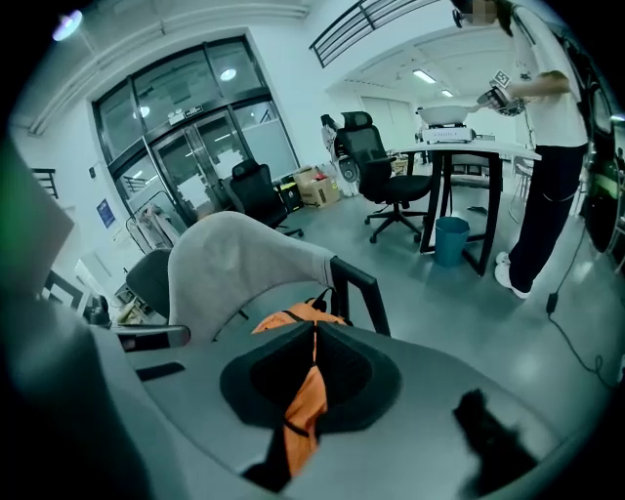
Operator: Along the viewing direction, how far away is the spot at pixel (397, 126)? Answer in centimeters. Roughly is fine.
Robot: 373 centimeters
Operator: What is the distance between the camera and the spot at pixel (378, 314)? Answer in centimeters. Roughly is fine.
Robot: 26 centimeters
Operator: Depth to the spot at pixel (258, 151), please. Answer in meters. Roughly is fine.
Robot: 2.55 meters
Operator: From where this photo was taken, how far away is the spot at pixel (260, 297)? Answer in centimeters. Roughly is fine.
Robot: 124 centimeters
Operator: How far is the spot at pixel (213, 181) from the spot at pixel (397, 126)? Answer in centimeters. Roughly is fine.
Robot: 570 centimeters
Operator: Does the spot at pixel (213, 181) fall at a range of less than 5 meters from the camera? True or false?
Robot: True
